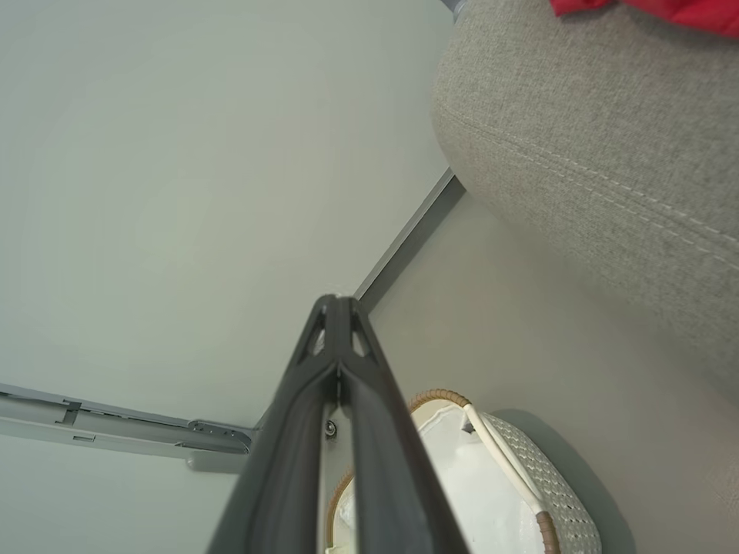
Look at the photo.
How far into the scene is pixel (7, 209), counting from the camera, in millimeters? Roughly is fine. -> 486 millimeters or so.
How far into the scene is pixel (111, 414), counting from the camera, in millimeters? Roughly is fine. -> 751 millimeters or so.
How far into the scene is pixel (115, 486), counting from the camera, in millimeters? Roughly is fine. -> 609 millimeters or so.
How far into the scene is pixel (715, 478), counting from the camera, in millimeters? Roughly is fine. -> 361 millimeters or so.
How far into the scene is pixel (258, 106), counting from the camera, in millimeters? Roughly is fine. -> 535 millimeters or so.
How far into the scene is pixel (535, 438), counting from the camera, in millimeters? Roughly is fine. -> 492 millimeters or so.
If I'm looking through this camera, how far away is pixel (423, 72), in millimeters? Roughly is fine. -> 586 millimeters or so.
Estimate the real-world distance between pixel (715, 478) and pixel (423, 72). [millimeters] Roughly is fine. -> The distance is about 592 millimeters.
